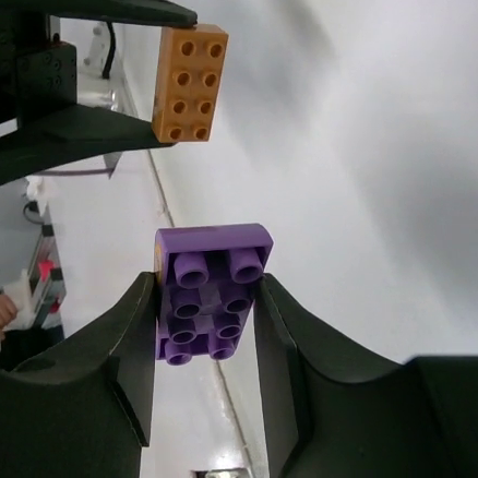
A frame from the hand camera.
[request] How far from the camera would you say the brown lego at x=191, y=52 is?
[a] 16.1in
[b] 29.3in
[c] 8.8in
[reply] c
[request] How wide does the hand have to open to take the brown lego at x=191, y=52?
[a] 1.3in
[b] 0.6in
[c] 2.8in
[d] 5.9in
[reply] a
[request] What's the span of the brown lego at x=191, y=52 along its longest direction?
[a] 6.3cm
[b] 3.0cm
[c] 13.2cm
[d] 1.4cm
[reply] a
